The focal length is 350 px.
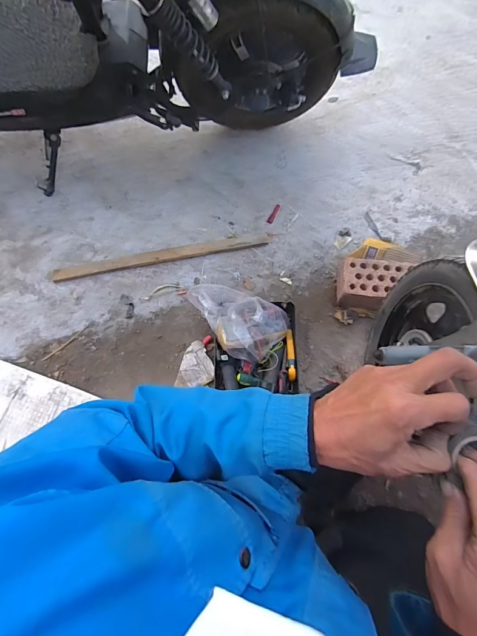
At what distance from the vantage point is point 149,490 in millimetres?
249

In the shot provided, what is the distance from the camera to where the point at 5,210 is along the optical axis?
1126 millimetres

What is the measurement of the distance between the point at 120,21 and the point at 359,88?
869 millimetres

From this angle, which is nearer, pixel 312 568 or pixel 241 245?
pixel 312 568

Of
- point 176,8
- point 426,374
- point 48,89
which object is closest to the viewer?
point 426,374

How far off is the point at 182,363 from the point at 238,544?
704 mm

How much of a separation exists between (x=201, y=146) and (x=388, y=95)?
2.424ft

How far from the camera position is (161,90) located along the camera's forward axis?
104.8 centimetres

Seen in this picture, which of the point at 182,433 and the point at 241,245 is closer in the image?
the point at 182,433

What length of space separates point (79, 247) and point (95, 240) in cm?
5.2

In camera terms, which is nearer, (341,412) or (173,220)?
(341,412)

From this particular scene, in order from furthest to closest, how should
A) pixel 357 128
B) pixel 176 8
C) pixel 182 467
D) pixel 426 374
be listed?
pixel 357 128 → pixel 176 8 → pixel 182 467 → pixel 426 374

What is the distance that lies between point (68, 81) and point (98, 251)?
0.432 metres

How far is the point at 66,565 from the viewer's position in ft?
0.614

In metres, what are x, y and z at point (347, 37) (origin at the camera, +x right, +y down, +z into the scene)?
(0.273, -0.704, 0.872)

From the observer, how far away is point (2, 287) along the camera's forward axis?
3.344 feet

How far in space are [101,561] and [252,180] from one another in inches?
44.58

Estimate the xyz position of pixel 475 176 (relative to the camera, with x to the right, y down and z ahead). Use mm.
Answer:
(807, -483, 1184)

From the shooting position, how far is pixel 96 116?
1068 millimetres

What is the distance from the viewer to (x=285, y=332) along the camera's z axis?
93.5 centimetres

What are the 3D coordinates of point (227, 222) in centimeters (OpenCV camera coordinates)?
(-3.6, -30.4, 110.7)

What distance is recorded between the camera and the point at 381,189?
1157mm

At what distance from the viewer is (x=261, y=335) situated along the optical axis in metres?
0.855
